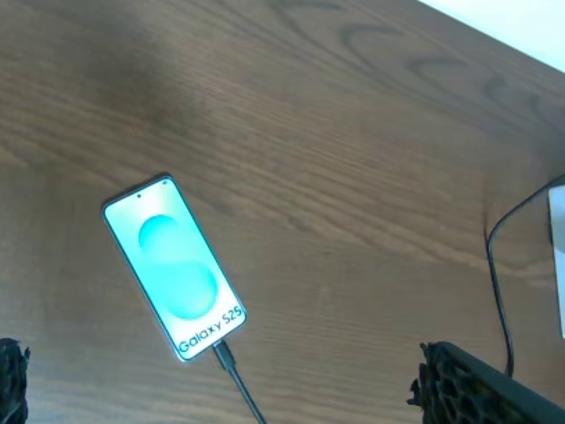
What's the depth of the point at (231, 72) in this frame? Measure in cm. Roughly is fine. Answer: ~45 cm.
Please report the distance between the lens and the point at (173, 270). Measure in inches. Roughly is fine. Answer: ~15 in.
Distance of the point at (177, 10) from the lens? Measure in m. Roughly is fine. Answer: ~0.44 m.
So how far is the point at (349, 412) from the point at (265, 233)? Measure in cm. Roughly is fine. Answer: ~19 cm.
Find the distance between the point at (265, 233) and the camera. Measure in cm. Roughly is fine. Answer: ~43 cm.
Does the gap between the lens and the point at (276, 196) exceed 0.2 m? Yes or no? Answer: Yes.
